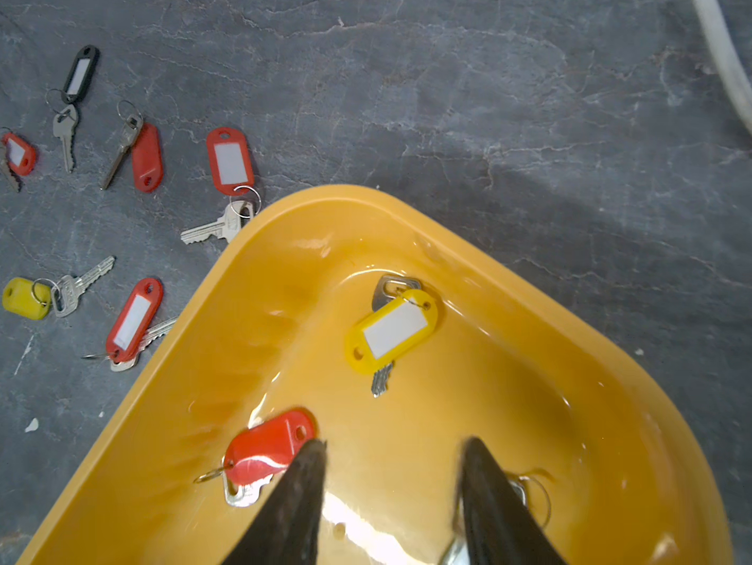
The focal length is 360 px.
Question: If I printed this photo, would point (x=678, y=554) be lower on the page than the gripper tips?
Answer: yes

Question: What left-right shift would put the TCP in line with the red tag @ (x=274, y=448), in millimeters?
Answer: left: 58 mm

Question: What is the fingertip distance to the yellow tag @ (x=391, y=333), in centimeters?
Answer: approximately 7.1 cm

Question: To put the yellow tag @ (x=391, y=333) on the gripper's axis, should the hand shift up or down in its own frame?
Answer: down

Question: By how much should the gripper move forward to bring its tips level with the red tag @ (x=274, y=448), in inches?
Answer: approximately 1.9 in

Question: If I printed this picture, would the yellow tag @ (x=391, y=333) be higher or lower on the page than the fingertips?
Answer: higher

